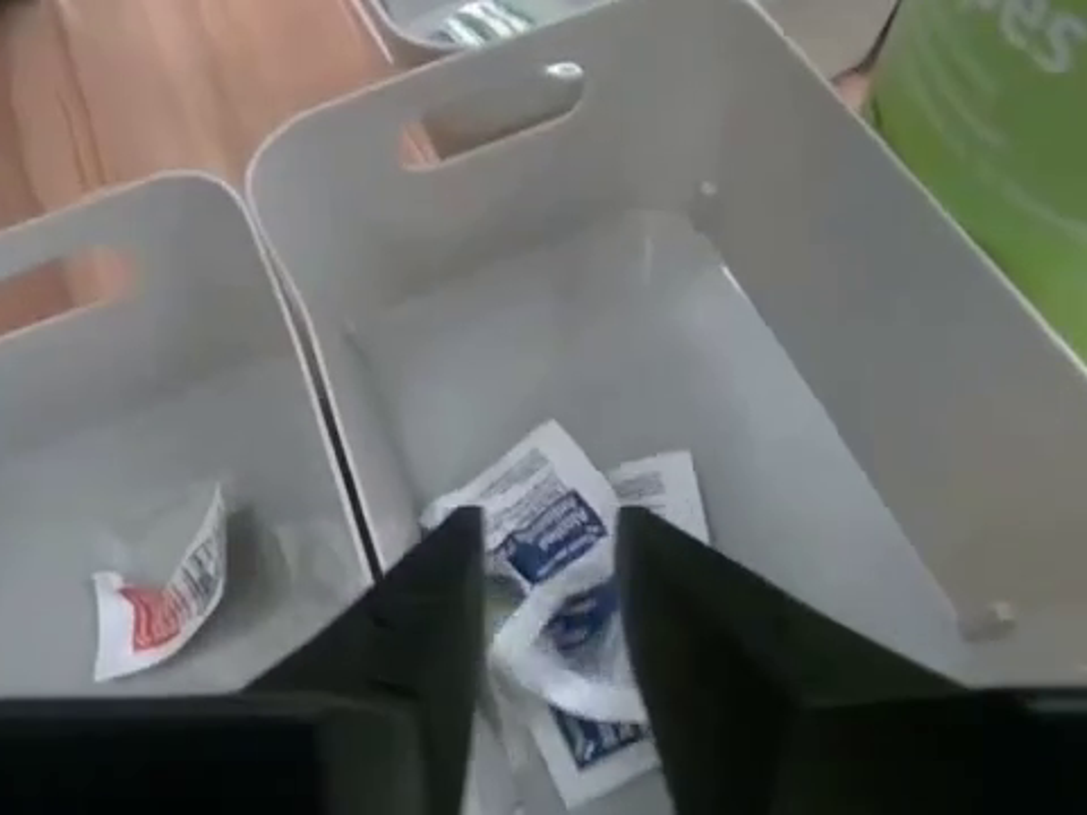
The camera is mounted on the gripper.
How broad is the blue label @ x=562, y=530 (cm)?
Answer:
1.5
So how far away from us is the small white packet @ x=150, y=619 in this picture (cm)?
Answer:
21.2
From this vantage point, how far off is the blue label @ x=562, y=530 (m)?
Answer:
0.197
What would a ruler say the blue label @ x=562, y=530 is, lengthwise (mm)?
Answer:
26
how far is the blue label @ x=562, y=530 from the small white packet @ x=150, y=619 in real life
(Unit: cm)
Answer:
12.2
